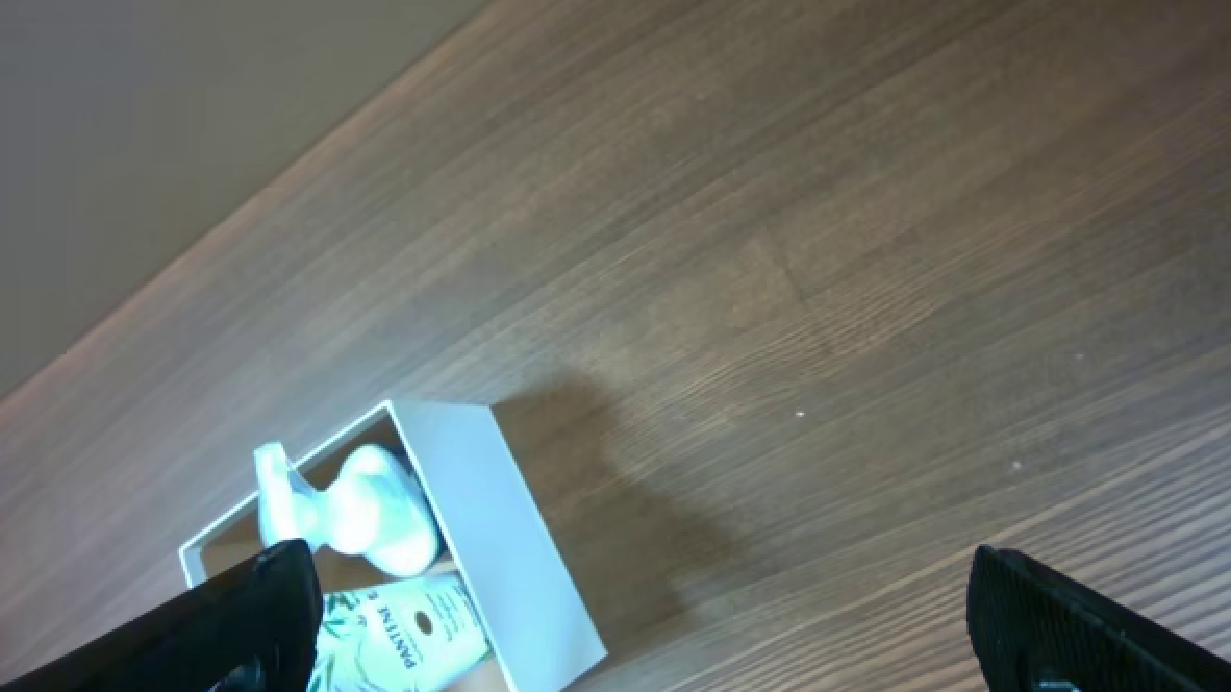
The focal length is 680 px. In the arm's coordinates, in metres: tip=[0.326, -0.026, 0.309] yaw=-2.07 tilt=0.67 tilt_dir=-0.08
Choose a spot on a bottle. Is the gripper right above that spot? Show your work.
Bottle: at (363, 517)
Going straight down, the gripper lands at: (831, 476)
Offset right in the picture ≈ -0.229 m
Offset up in the picture ≈ -0.020 m
Picture right, in the arm's axes = (cos(yaw), sin(yaw)) = (cos(-2.07), sin(-2.07)) = (-0.479, -0.878)
Picture up, in the arm's axes = (-sin(yaw), cos(yaw)) = (0.878, -0.479)
Move = offset right * picture right + offset up * picture up = -0.229 * (-0.479, -0.878) + (-0.020) * (0.878, -0.479) = (0.092, 0.211) m
New position = tip + move = (0.326, -0.026) + (0.092, 0.211) = (0.418, 0.185) m
Length of the move = sqrt(0.092^2 + 0.211^2) = 0.230 m
Lined up (within 0.02 m)? 0.230 >= 0.02, so no
